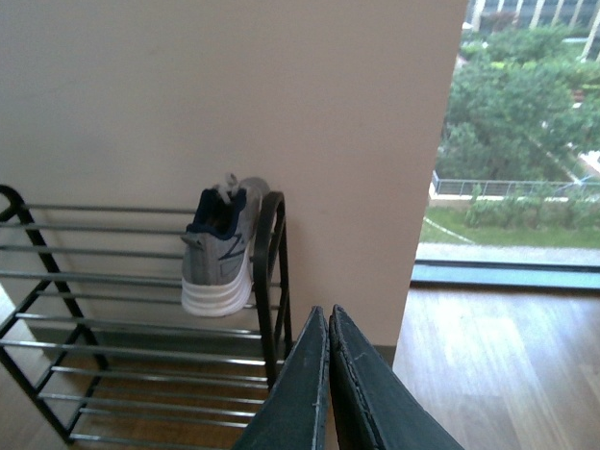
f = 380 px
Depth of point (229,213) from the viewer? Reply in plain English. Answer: Point (229,213) is at a depth of 47.7 centimeters.
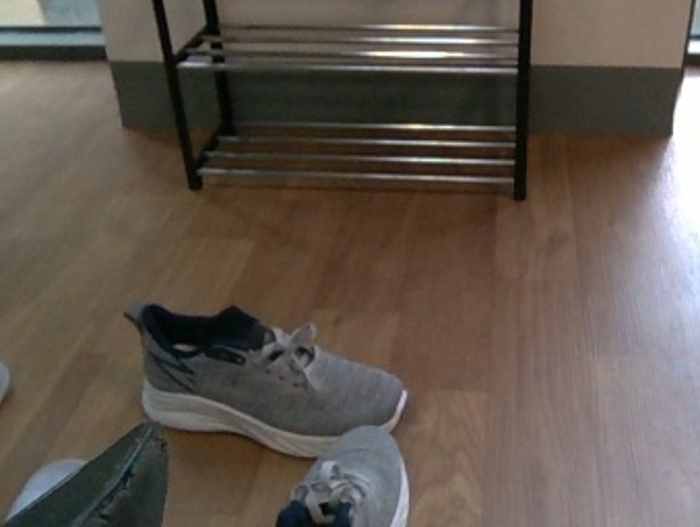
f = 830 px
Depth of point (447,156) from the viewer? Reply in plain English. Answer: Point (447,156) is at a depth of 130.9 centimeters.
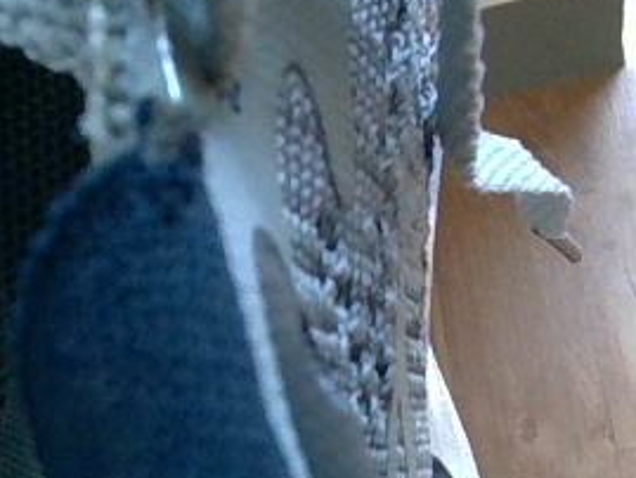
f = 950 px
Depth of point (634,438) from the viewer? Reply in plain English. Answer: Point (634,438) is at a depth of 61.1 centimeters.
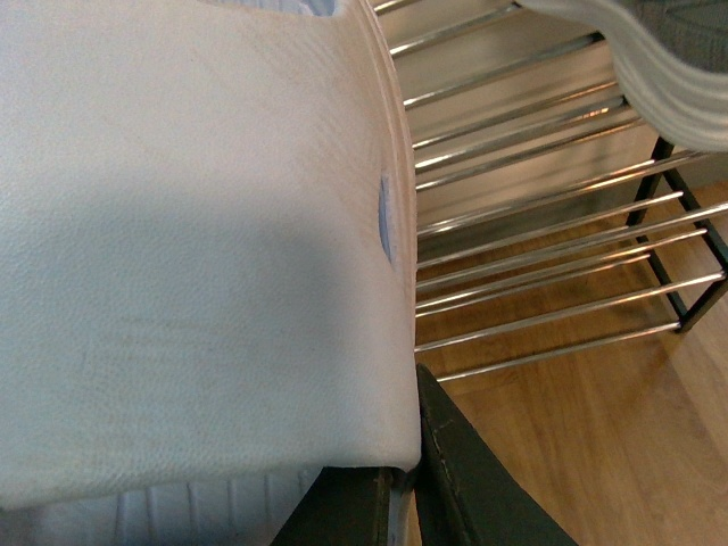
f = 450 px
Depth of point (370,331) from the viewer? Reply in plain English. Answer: Point (370,331) is at a depth of 7.0 centimeters.
